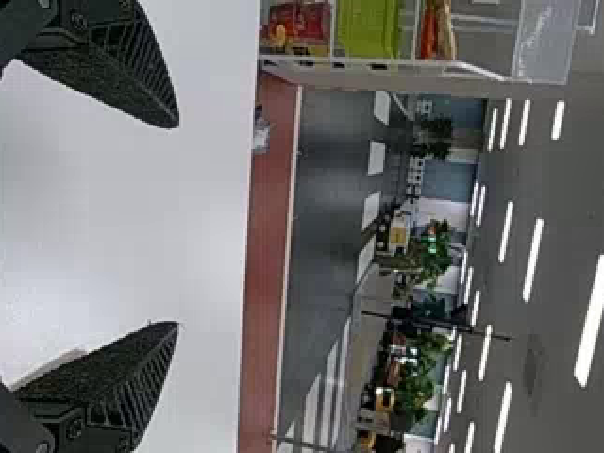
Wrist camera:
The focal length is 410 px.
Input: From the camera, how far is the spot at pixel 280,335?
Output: roughly 136.4 inches
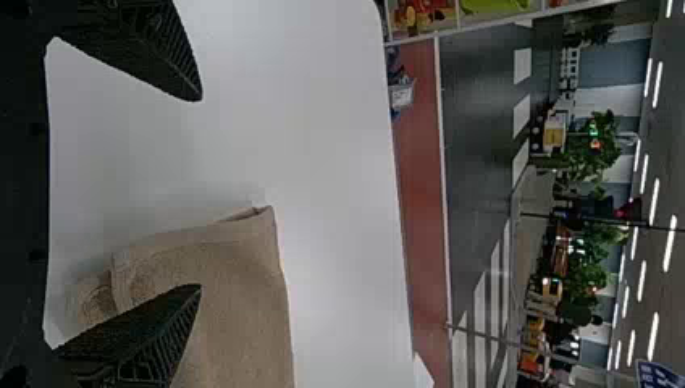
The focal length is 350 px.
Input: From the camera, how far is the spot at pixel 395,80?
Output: roughly 82.9 inches
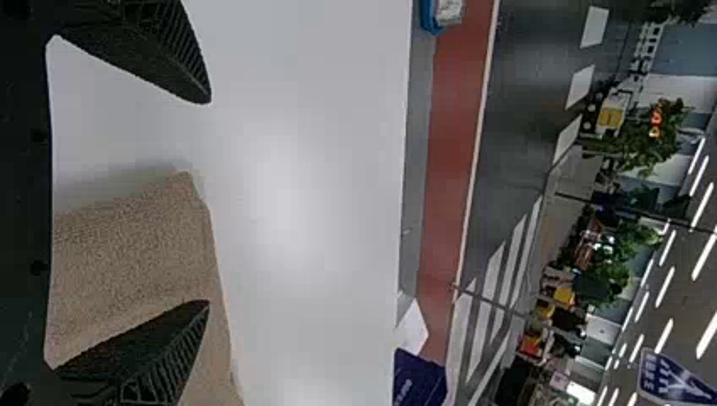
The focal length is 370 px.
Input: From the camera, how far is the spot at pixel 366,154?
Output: roughly 18.9 inches
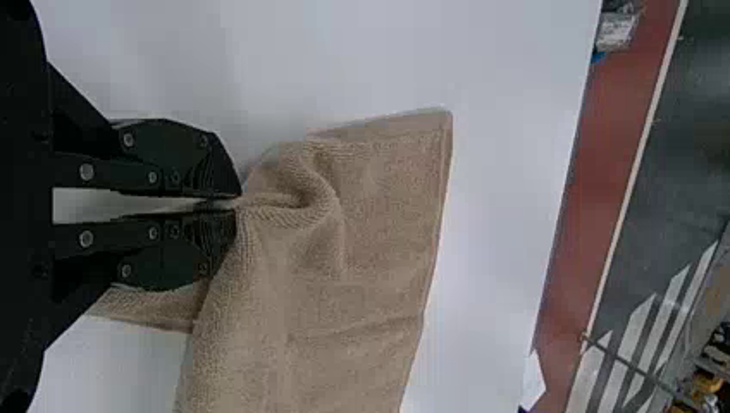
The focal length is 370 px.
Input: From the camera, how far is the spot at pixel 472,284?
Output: roughly 16.9 inches
